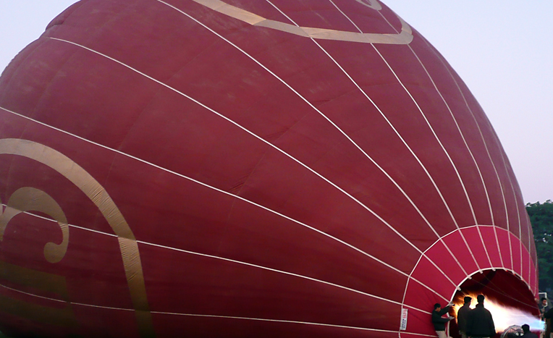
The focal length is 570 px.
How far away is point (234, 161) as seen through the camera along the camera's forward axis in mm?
7798

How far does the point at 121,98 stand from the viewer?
8.52 m

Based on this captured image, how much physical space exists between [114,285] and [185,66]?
3314 millimetres

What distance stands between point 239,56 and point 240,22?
769 mm

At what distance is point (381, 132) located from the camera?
8123 mm

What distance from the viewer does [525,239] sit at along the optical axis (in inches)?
349

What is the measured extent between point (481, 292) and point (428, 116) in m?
2.97

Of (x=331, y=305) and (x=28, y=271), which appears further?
(x=28, y=271)

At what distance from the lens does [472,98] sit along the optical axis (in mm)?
10342

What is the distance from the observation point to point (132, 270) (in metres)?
7.97

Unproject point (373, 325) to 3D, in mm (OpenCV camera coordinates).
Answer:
(1253, 2009, 7308)

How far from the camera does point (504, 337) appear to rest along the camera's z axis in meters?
7.90

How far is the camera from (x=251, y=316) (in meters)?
7.65

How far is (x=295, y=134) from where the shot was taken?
26.0 ft

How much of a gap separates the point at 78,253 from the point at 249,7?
182 inches

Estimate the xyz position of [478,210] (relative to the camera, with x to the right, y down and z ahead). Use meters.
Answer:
(2.91, 0.61, 8.10)

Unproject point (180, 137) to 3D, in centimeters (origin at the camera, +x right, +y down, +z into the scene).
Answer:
(-133, -45, 803)

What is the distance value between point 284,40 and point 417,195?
3.18 meters

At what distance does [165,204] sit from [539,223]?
1561 inches
